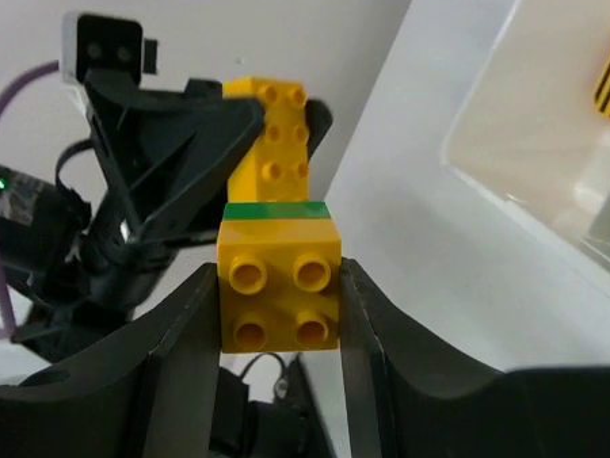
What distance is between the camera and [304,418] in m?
0.566

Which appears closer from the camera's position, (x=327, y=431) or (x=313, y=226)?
(x=313, y=226)

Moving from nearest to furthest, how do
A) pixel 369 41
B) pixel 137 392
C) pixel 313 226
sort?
1. pixel 137 392
2. pixel 313 226
3. pixel 369 41

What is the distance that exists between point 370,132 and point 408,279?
23.2 centimetres

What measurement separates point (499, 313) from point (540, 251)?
0.051 meters

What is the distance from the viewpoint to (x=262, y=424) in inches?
21.17

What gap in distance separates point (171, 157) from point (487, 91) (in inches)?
7.13

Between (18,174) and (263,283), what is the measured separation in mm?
244

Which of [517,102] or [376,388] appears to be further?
[517,102]

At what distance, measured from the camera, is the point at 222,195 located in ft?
0.907

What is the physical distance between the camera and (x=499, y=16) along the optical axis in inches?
18.26

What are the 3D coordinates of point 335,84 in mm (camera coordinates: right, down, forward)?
(43, -205, 753)

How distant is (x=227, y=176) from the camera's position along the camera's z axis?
0.226 meters

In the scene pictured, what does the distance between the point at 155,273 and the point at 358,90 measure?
516 mm

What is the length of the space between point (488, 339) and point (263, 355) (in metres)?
0.446

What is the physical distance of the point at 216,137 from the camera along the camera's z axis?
0.220m

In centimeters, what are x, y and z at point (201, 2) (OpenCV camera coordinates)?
(-13.3, -29.1, 67.0)

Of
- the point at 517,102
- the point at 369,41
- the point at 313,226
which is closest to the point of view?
the point at 313,226

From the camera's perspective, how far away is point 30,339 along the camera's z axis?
14.66 inches

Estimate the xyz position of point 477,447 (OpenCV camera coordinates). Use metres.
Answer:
(0.014, 0.017, 0.043)

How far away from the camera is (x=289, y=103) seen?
0.220 m

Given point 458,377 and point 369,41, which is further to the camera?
point 369,41

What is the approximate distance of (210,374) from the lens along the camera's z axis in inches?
4.78
